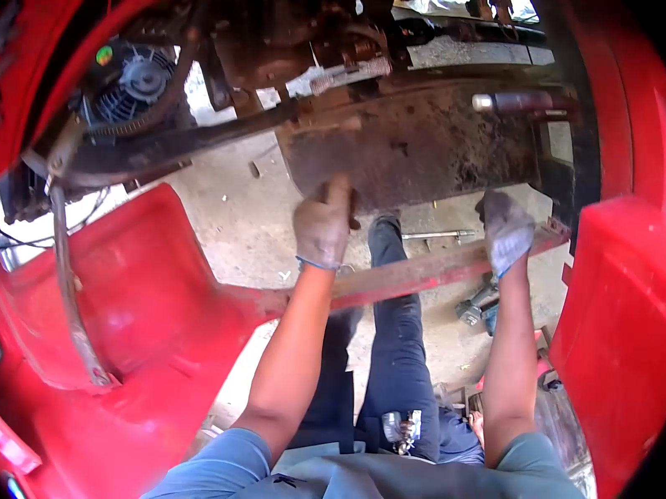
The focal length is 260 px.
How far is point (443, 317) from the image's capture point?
3.597 feet

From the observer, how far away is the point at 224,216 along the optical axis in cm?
97.3

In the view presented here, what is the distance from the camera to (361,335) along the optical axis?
1.225 metres

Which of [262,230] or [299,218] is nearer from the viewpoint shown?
[299,218]

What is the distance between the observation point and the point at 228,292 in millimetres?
557

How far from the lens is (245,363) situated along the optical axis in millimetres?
374

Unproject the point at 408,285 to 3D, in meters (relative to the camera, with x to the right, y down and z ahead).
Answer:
(0.137, 0.065, 0.449)

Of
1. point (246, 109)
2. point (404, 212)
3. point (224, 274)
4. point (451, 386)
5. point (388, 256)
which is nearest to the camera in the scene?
point (246, 109)

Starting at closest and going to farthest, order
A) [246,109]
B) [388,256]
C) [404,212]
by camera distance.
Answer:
[246,109] → [388,256] → [404,212]

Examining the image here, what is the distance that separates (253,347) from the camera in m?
0.403

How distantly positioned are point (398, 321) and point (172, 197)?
0.572 m

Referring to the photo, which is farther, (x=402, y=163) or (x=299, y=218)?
(x=402, y=163)

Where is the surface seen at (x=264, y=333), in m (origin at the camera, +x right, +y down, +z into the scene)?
(-0.122, 0.151, 0.433)

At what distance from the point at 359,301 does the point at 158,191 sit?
0.471 meters

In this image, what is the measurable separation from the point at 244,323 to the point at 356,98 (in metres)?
0.534

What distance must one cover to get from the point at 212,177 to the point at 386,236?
688 mm

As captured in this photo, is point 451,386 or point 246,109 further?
point 451,386

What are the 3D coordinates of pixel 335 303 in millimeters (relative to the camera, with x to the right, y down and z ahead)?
(5, 103, 485)

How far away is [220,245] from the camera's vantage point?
105.3 cm

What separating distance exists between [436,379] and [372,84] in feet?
5.119

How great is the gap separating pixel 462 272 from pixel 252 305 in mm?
440

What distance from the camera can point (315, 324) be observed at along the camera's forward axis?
0.338m

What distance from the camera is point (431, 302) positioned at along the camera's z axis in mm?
1047
